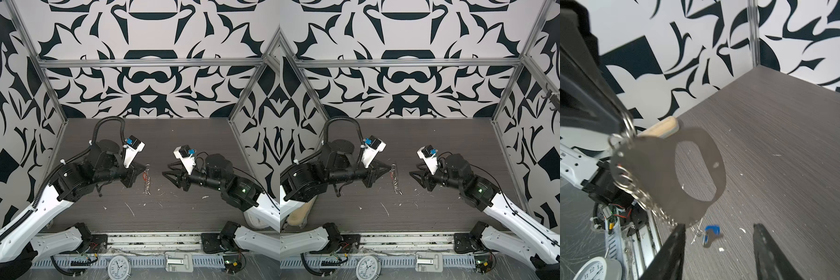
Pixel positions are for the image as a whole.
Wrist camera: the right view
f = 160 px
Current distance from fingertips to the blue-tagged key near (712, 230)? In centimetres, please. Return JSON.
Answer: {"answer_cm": 31.4}
